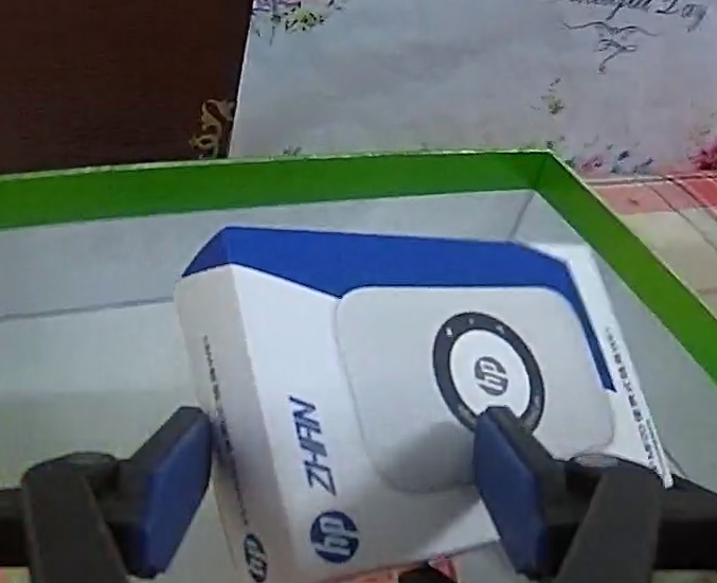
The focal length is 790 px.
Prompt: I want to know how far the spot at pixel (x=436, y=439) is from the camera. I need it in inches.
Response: about 5.9in

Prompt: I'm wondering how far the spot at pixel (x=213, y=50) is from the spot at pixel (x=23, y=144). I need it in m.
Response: about 0.103m

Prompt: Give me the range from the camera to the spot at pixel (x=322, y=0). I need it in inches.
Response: about 14.4in

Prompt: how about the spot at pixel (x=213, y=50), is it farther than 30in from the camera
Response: no

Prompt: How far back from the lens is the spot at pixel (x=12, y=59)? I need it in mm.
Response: about 324mm

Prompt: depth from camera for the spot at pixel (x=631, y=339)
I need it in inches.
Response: about 13.4in

